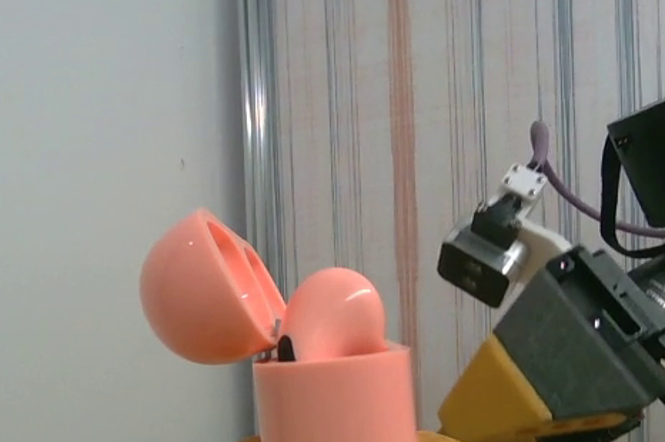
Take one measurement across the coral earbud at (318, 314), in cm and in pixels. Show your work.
True span ≈ 1.4 cm
Endpoints: (283, 317), (383, 309)
Apparent span = √((383 − 283)² + (317 − 309)²) = 100 px
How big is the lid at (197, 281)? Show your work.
True span ≈ 2.0 cm
Endpoints: (166, 234), (248, 357)
Apparent span = √((248 − 166)² + (357 − 234)²) = 148 px
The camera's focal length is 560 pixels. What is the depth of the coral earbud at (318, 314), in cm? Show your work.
Depth = focal length × true span / apparent span = 560 × 1.4 / 100 = 7.8 cm
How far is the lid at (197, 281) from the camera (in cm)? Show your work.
Depth = focal length × true span / apparent span = 560 × 2.0 / 148 = 7.6 cm
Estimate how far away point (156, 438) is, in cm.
81.3
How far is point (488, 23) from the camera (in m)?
0.755
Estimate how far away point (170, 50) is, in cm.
83.6
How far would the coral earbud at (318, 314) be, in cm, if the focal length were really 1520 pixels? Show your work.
Depth = focal length × true span / apparent span = 1520 × 1.4 / 100 = 21.3 cm
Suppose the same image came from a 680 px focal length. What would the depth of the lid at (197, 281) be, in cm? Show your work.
Depth = focal length × true span / apparent span = 680 × 2.0 / 148 = 9.2 cm
